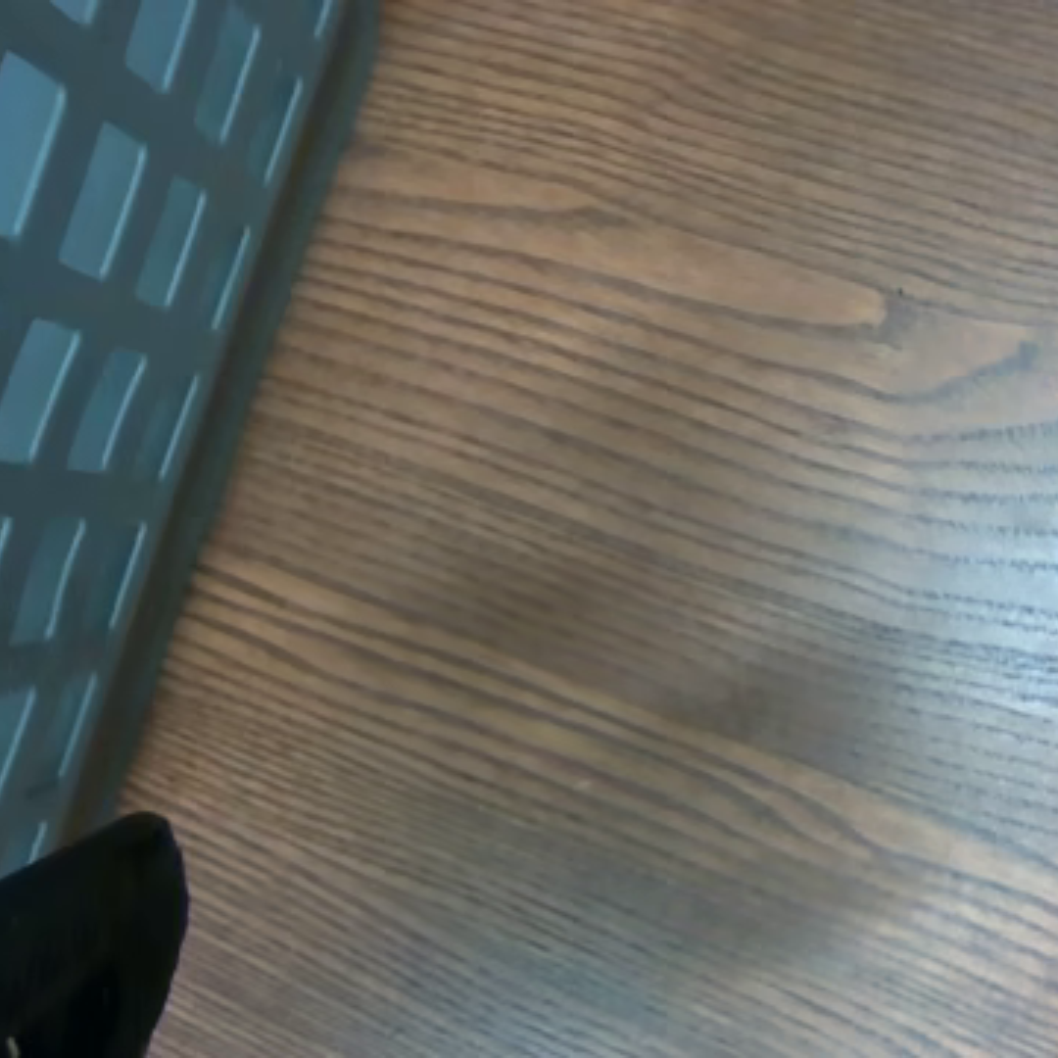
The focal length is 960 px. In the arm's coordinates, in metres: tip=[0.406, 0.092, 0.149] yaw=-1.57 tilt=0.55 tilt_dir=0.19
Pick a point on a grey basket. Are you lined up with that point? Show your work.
Grey basket: at (30, 171)
Going straight down, the gripper lands at: (731, 709)
Error right in the picture ≈ -0.104 m
Error up in the picture ≈ 0.092 m
Picture right, in the arm's axes = (cos(yaw), sin(yaw)) = (cos(-1.57), sin(-1.57)) = (0.001, -1.000)
Picture up, in the arm's axes = (-sin(yaw), cos(yaw)) = (1.000, 0.001)
Move = error right · picture right + error up · picture up = -0.104 · (0.001, -1.000) + 0.092 · (1.000, 0.001) = (0.092, 0.104) m
New position = tip + move = (0.406, 0.092) + (0.092, 0.104) = (0.498, 0.196) m
Length of the move = √(0.092² + 0.104²) = 0.139 m
Lined up (within 0.02 m)? 0.139 ≥ 0.02, so no
